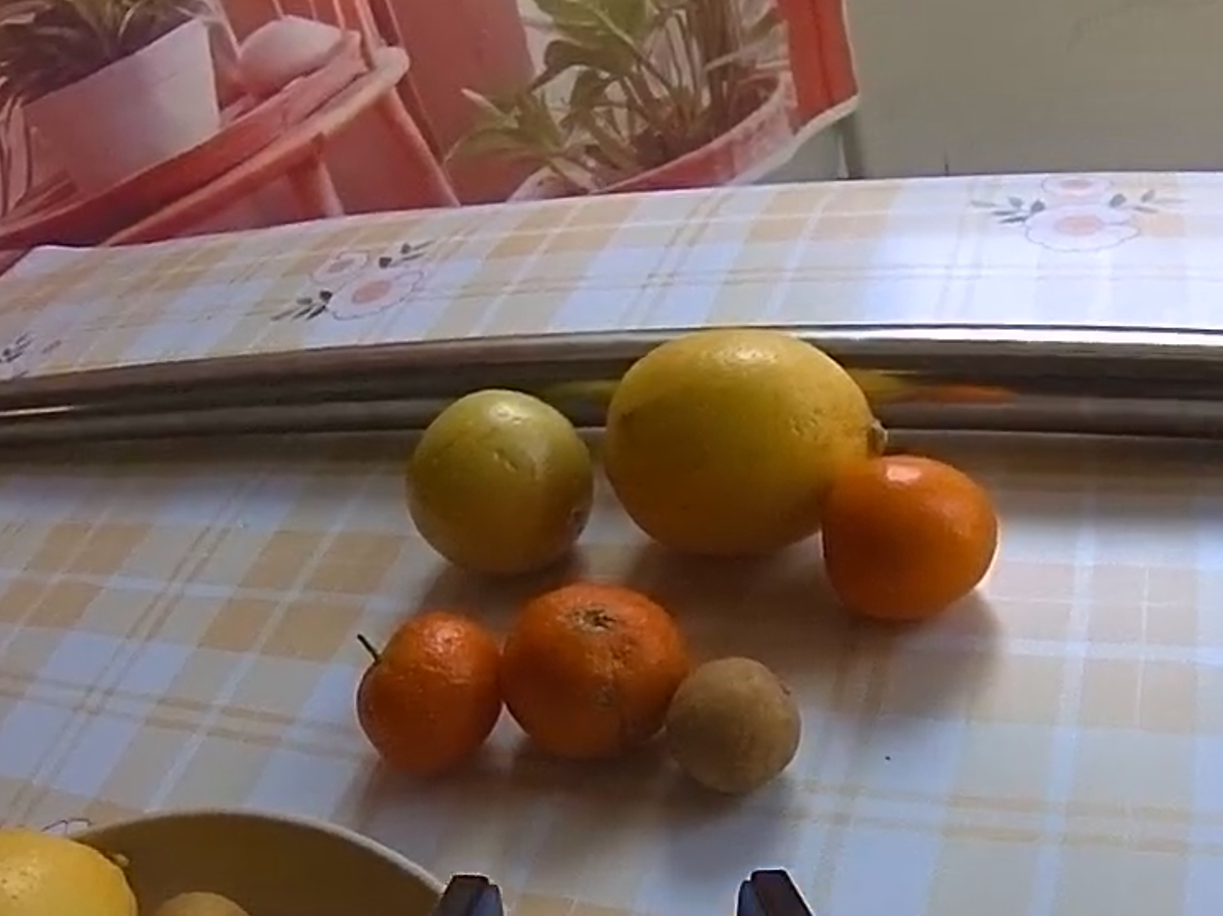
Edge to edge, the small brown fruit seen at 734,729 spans 2.6 centimeters.
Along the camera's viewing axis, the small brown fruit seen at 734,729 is 24.0 centimeters out.
